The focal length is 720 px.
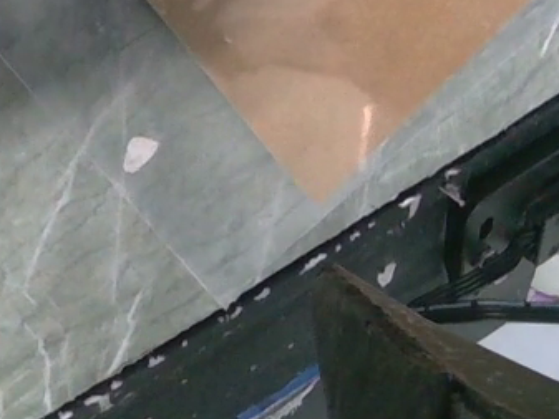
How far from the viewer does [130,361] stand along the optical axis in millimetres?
214

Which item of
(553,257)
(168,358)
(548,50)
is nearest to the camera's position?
(168,358)

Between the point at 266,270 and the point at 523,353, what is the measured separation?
0.22 m

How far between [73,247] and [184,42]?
0.193 ft

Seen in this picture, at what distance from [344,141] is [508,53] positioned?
66mm

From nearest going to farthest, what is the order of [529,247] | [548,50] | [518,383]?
1. [518,383]
2. [548,50]
3. [529,247]

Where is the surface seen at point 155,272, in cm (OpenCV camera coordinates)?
(-3.5, 1.8, 19.7)

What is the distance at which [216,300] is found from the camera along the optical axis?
0.22 m

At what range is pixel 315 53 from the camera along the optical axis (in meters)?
0.18

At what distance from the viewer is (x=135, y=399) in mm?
226

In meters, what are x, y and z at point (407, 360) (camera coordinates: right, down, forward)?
(0.016, 0.020, 0.099)

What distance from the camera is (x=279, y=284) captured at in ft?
0.77

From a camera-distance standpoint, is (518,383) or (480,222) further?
(480,222)

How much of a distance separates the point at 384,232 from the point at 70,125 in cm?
13.2

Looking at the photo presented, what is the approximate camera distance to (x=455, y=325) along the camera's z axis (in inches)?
13.05

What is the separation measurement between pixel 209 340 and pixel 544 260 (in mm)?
162

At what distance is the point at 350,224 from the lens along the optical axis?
242mm

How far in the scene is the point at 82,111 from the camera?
152mm

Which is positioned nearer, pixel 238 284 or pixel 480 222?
pixel 238 284

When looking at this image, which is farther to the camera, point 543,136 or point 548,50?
point 543,136

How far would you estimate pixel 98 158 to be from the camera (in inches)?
6.38

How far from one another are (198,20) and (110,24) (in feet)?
0.06

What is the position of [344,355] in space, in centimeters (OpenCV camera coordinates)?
(1.0, 2.5, 12.8)
